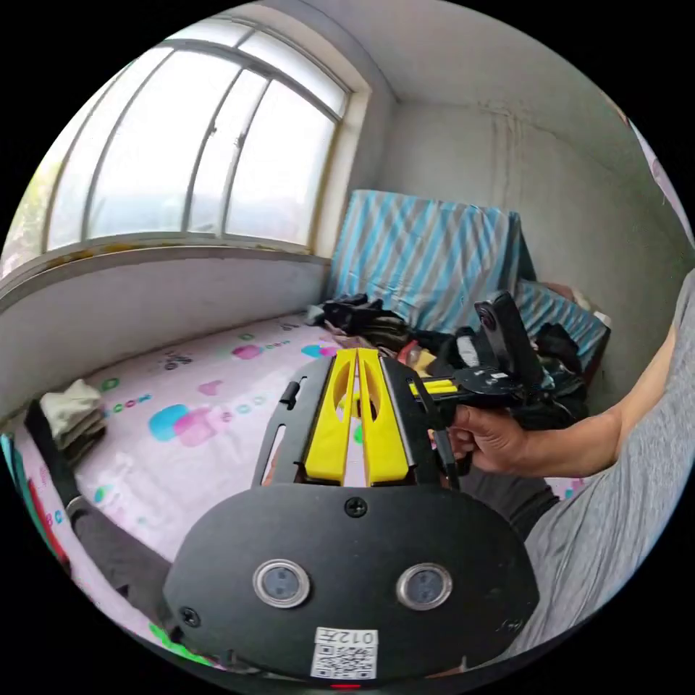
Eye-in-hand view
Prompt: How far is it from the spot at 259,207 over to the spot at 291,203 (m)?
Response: 0.38

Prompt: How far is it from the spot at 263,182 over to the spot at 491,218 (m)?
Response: 1.88

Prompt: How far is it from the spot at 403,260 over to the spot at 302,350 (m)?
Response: 1.07

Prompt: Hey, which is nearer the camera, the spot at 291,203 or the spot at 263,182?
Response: spot at 263,182

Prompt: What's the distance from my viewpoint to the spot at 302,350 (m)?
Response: 1.20

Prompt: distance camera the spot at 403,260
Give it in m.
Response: 1.51

